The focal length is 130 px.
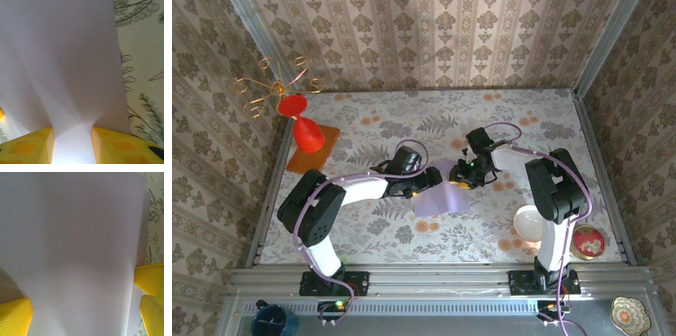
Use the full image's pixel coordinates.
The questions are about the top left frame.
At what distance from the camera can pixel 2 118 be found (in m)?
0.169

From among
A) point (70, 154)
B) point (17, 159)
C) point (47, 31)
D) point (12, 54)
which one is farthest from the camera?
point (70, 154)

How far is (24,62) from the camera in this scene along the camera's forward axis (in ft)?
0.324

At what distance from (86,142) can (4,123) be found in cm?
12.9

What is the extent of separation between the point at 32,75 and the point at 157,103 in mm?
83

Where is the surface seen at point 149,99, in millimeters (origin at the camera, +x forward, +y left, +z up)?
(65, -31, -8)

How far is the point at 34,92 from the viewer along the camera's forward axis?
10.9 cm

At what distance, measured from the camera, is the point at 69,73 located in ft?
0.268

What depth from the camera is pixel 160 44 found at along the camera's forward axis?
53mm

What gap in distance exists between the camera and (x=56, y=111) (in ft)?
0.342

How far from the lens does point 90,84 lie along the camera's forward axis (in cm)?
7.7

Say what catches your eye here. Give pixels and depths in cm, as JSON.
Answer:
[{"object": "paper", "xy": [54, 61], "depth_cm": 8.4}]

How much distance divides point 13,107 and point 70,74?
95mm

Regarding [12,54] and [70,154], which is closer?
[12,54]

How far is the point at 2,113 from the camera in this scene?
15.9cm

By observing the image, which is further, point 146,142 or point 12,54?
point 12,54

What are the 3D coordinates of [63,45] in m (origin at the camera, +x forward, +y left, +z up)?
(0.075, 0.010, 0.020)
